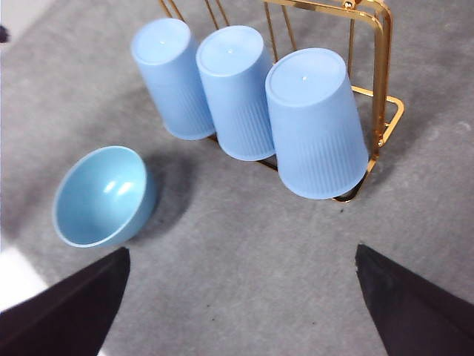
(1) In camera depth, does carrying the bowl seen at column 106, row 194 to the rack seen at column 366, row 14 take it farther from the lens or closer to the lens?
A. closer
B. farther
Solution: A
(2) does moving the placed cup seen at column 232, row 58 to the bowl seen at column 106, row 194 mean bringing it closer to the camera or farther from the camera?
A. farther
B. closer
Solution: A
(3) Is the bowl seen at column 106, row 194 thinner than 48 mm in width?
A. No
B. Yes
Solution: A
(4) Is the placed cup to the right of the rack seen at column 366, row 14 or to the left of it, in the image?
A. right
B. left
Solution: B
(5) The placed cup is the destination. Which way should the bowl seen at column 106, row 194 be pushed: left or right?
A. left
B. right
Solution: B
